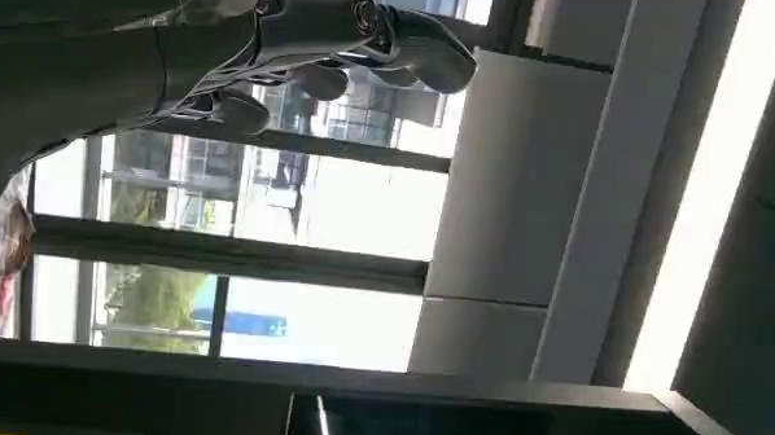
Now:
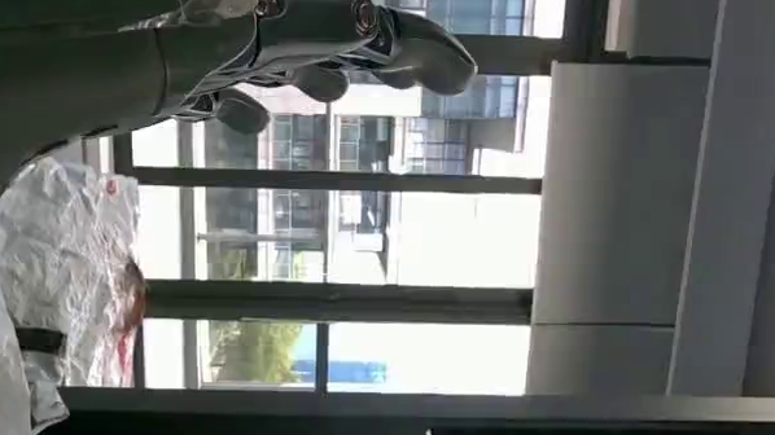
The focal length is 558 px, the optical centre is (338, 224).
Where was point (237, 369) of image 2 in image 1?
[135, 312]
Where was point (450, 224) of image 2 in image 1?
[359, 192]
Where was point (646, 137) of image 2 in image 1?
[548, 132]
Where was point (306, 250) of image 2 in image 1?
[218, 199]
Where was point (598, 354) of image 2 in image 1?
[479, 327]
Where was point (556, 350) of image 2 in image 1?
[443, 321]
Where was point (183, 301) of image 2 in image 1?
[81, 241]
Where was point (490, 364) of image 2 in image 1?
[380, 329]
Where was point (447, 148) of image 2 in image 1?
[370, 114]
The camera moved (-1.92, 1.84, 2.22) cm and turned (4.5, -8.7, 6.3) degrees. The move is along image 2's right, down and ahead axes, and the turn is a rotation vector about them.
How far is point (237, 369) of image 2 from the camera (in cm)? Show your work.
In image 1: (135, 312)
Lens distortion: small
With the camera's turn undone = (135, 312) rotated by (-4.5, 8.7, -6.3) degrees = (237, 370)
Shift in y = 370 − 369 = 1 px, too small to triangulate
Depth ≈ 247.6 cm
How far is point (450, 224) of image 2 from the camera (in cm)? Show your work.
In image 1: (359, 192)
Lens distortion: small
With the camera's turn undone = (359, 192) rotated by (-4.5, 8.7, -6.3) degrees = (443, 229)
Shift in x = 443 − 450 = -7 px, too small to triangulate
Depth ≈ 220.2 cm
